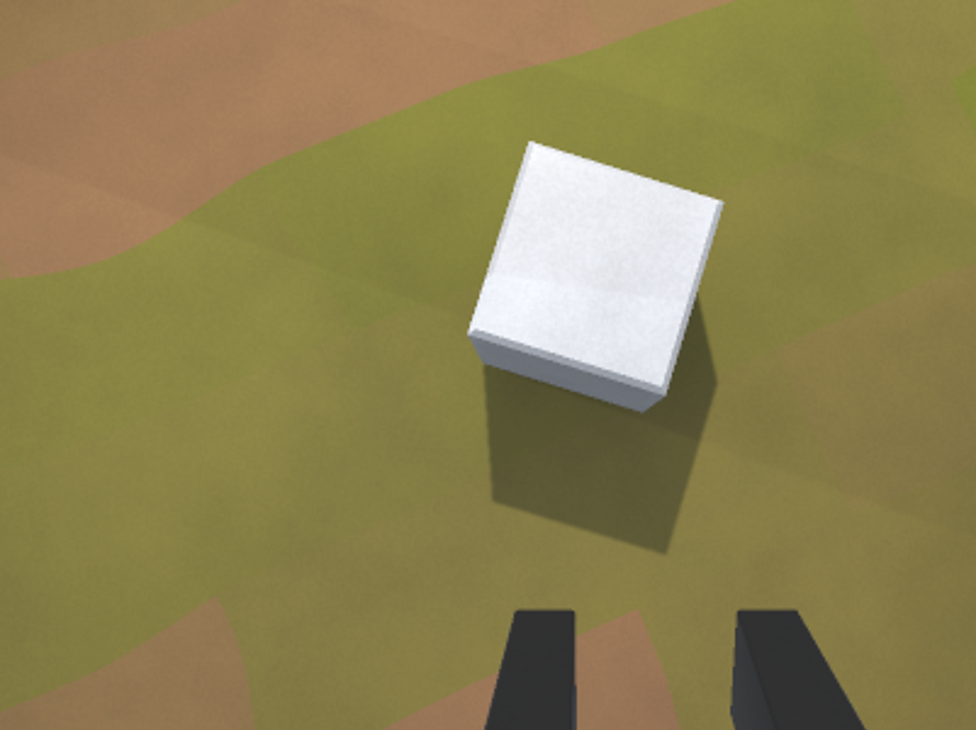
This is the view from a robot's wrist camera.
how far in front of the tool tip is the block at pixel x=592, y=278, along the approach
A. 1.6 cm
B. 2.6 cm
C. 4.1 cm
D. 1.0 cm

C

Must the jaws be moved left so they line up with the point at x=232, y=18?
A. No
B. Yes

B

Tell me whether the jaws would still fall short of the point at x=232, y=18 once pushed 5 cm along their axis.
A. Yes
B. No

A

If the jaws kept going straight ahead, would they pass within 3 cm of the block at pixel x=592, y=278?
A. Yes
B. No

B

